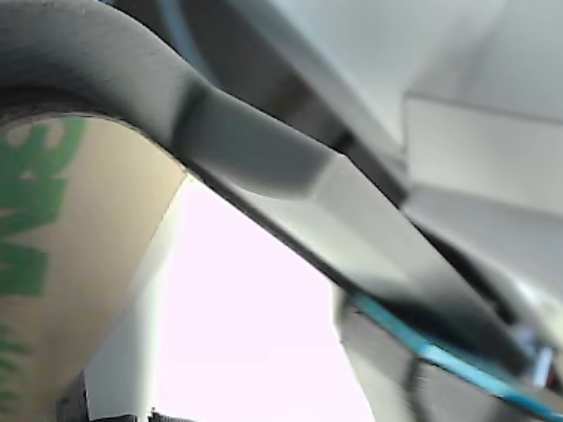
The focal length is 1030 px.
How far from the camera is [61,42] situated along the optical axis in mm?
105

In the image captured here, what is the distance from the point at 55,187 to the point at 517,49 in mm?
263

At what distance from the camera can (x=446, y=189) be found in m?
0.338

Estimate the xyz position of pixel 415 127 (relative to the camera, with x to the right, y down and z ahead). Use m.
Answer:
(0.044, -0.028, 0.333)

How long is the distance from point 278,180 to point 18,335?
0.034 m

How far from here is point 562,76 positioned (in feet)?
1.069

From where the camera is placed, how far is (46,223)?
4.12 inches

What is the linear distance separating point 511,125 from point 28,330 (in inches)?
9.02

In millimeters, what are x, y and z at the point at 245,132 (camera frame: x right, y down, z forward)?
(-4, -9, 120)

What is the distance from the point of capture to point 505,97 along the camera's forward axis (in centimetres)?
33.6

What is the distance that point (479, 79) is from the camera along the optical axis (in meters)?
0.344

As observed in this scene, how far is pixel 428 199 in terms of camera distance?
342 mm

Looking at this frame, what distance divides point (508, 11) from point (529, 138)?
0.190 ft

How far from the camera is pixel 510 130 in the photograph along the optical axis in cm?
31.3

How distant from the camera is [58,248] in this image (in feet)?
0.353

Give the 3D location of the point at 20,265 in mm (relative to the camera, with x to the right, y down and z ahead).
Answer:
(-27, 6, 104)

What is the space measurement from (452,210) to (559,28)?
2.88 inches
